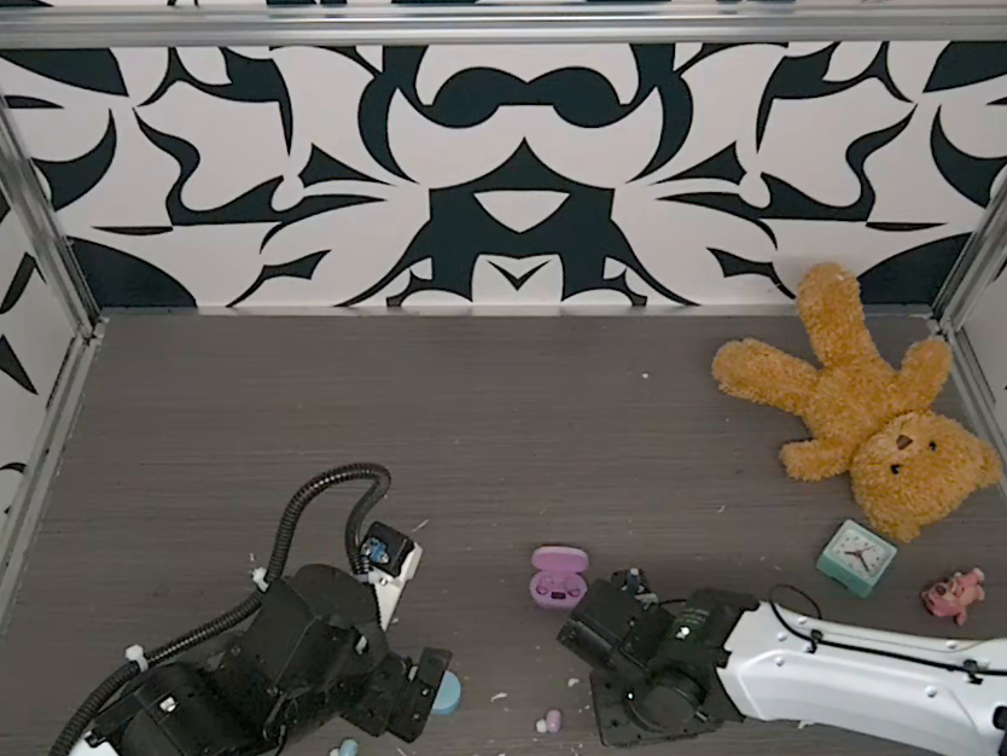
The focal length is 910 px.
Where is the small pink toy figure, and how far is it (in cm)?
(952, 595), 94.6 cm
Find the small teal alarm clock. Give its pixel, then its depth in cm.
(854, 553), 99.1 cm
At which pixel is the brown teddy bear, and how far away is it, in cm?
(914, 465), 98.1 cm
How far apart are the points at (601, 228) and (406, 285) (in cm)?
27.6
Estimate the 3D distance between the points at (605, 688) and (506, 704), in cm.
14.8
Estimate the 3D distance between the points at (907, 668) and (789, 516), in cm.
54.0
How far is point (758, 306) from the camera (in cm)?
128.9
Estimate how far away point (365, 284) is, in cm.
125.9
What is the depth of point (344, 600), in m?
0.577
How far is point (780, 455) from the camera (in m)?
1.068
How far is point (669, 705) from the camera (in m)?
0.633
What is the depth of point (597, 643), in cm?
69.9
